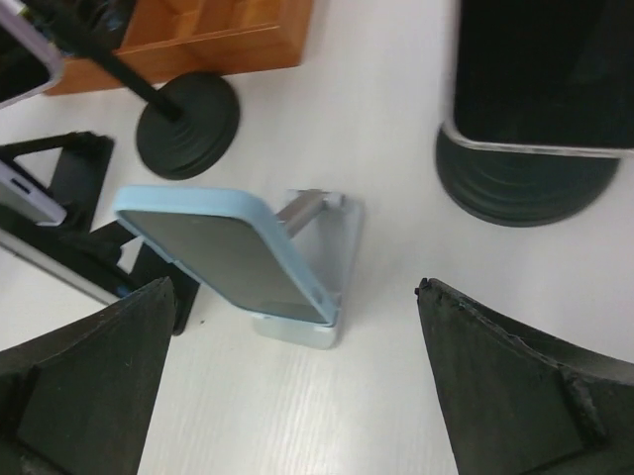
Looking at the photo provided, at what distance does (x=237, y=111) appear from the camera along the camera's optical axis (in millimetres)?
386

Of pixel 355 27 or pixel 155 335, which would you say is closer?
pixel 155 335

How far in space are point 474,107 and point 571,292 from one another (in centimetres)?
16.0

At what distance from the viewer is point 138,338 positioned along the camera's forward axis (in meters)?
0.11

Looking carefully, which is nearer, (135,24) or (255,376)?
(255,376)

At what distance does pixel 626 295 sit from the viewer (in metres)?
0.25

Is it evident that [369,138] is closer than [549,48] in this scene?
No

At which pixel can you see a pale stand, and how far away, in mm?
(333,237), 311 mm

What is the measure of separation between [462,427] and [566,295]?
0.18 m

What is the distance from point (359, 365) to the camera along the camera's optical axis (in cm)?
28.5

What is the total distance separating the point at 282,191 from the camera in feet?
1.15

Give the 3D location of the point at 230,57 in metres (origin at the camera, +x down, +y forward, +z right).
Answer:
(-0.165, 0.390, -0.080)

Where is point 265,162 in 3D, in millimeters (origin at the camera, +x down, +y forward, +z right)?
(-64, 365, -44)

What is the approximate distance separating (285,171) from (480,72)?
22.4 cm

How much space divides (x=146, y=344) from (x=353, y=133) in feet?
0.87

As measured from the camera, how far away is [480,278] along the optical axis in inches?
10.93

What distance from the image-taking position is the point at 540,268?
26.8 cm

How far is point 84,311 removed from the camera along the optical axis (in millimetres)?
381
